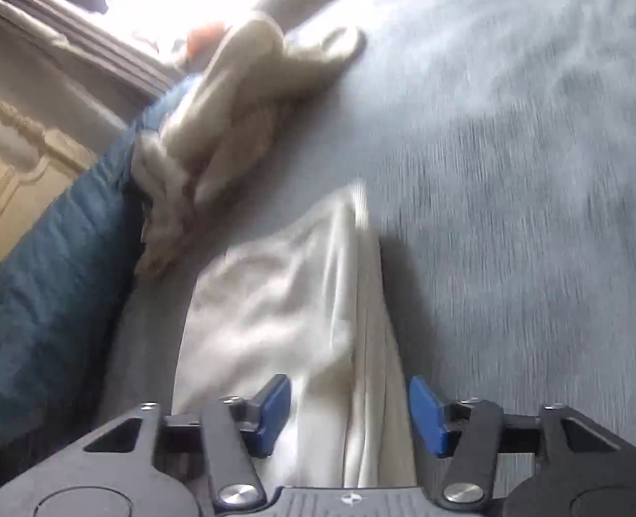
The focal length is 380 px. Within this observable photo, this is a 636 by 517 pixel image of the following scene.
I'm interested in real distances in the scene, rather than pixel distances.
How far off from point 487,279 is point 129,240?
0.750 m

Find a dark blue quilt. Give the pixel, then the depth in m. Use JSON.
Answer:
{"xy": [30, 309], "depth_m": 0.621}

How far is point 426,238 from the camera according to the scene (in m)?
0.265

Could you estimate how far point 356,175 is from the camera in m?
0.361

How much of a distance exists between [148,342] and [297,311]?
385 mm

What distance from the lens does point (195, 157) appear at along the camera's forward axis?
57.6 centimetres

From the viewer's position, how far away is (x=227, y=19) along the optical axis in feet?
5.250

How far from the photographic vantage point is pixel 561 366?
0.526ft

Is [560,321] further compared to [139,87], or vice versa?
[139,87]

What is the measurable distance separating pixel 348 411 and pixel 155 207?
576 mm

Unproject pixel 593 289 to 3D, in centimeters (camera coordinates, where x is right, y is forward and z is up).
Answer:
(14.2, 16.4, -1.3)

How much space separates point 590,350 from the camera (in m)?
0.152

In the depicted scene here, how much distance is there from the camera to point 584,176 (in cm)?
19.3

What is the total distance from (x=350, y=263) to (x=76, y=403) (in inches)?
26.41

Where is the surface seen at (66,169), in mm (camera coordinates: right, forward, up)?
(-1034, 1310, 383)

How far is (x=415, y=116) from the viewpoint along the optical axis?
342mm

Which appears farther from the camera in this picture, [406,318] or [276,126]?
[276,126]
